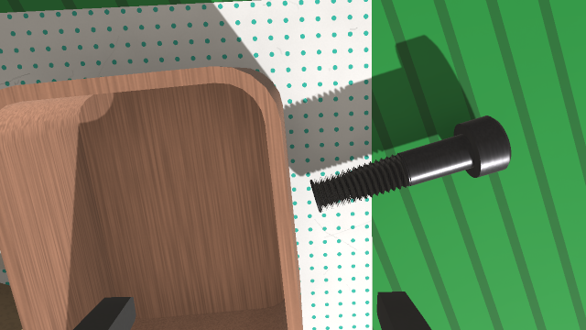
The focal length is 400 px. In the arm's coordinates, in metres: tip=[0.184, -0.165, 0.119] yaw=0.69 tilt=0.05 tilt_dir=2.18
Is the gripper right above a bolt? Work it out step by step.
Bolt: at (422, 164)
Where the gripper would land: (272, 178)
Gap right in the picture: about 0.080 m
Gap up in the picture: about 0.012 m
Picture right, in the arm's axes = (cos(yaw), sin(yaw)) = (cos(0.69), sin(0.69)) = (0.771, 0.637)
Picture up, in the arm's axes = (-sin(yaw), cos(yaw)) = (-0.637, 0.771)
Move = gap right * picture right + gap up * picture up = 0.080 * (0.771, 0.637) + 0.012 * (-0.637, 0.771) = (0.054, 0.060) m
Goal = tip + move = (0.184, -0.165) + (0.054, 0.060) = (0.238, -0.105) m
Distance to move = sqrt(0.054^2 + 0.060^2) = 0.081 m
Lined up (within 0.02 m)? 0.081 >= 0.02, so no
